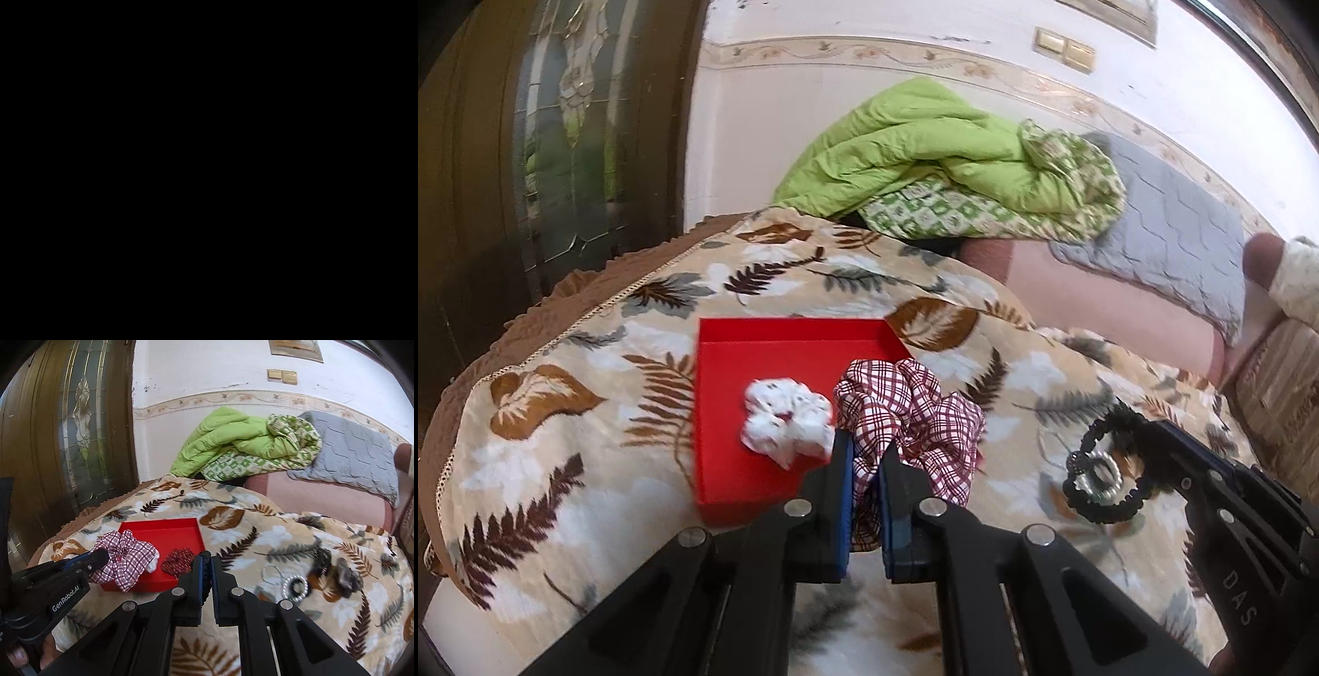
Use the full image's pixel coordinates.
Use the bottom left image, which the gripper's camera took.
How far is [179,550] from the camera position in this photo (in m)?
0.354

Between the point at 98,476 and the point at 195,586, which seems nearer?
the point at 195,586

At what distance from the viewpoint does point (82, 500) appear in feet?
2.540

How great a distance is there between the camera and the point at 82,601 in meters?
0.216

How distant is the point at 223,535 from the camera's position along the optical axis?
46.1 centimetres

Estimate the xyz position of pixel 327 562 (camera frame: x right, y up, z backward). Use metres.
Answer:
(0.299, -0.105, -0.289)

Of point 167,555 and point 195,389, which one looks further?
point 195,389

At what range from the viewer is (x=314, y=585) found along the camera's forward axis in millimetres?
273

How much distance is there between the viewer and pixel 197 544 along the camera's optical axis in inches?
16.50

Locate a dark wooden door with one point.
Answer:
(64, 430)

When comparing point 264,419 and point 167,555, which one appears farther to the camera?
point 264,419

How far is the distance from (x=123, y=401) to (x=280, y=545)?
4.219 ft

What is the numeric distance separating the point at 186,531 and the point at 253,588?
0.849 ft

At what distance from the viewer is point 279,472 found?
0.572m

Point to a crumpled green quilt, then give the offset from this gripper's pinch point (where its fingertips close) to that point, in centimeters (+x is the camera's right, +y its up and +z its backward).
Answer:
(233, 440), offset (12.8, 39.0, -51.2)

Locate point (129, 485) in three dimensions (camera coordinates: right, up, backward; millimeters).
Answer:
(-575, 257, -1118)

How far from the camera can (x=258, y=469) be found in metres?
0.596

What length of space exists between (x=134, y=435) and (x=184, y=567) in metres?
1.103

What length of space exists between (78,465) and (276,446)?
104.9 centimetres
